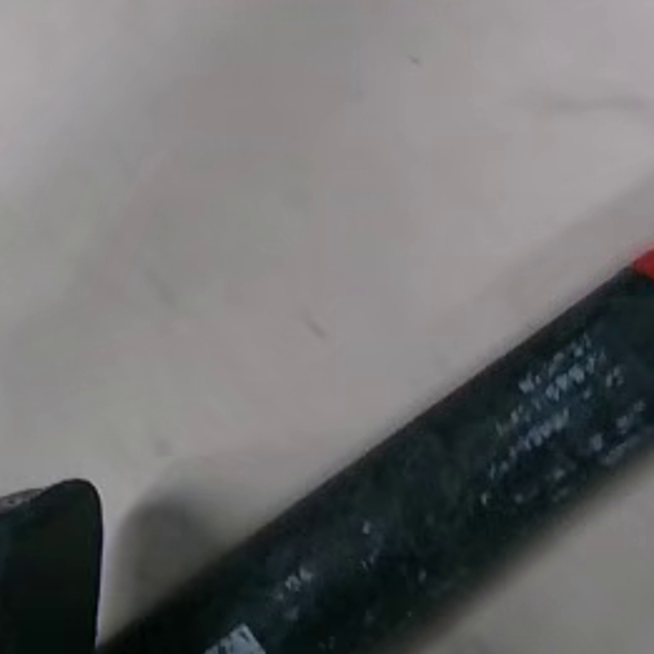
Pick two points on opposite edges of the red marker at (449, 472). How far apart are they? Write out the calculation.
Real size ≈ 1.7 cm
Edge pixels: (413, 421), (509, 555)
Size in pixels = sqrt((509 - 413)^2 + (555 - 421)^2) = 165 px
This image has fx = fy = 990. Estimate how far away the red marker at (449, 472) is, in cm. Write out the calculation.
Distance from the camera = focal length * real size / size in pixels = 990 * 1.7 / 165 = 10.2 cm
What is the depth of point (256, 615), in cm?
9.4
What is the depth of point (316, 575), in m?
0.095
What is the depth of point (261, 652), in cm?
9.3
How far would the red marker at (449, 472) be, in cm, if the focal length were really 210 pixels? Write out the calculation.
Distance from the camera = focal length * real size / size in pixels = 210 * 1.7 / 165 = 2.2 cm
